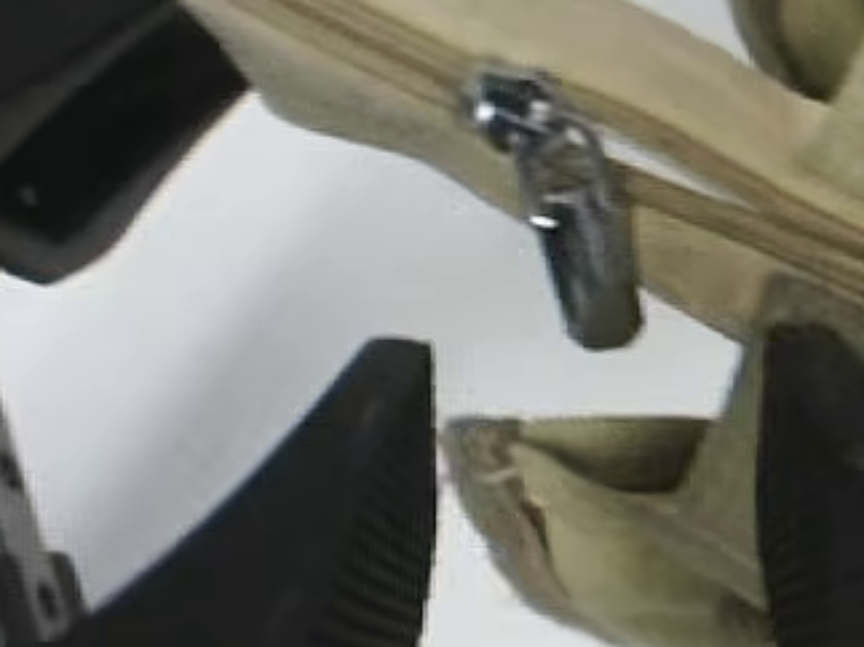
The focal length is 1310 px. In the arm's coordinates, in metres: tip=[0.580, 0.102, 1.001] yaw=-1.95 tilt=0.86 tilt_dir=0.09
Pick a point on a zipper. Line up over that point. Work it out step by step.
Zipper: pixel (819, 255)
Where the gripper would land: (711, 465)
Offset right in the image ≈ 0.016 m
Offset up in the image ≈ 0.020 m
Image right, in the arm's axes = (cos(yaw), sin(yaw)) = (cos(-1.95), sin(-1.95)) = (-0.370, -0.929)
Image up, in the arm's axes = (-sin(yaw), cos(yaw)) = (0.929, -0.370)
Move = offset right × image right + offset up × image up = 0.016 × (-0.370, -0.929) + 0.020 × (0.929, -0.370) = (0.013, -0.022) m
Target = tip + move = (0.580, 0.102) + (0.013, -0.022) = (0.593, 0.080) m
Distance to move = √(0.013² + (-0.022)²) = 0.026 m
Lined up before moving (within 0.02 m)? 0.026 ≥ 0.02, so no
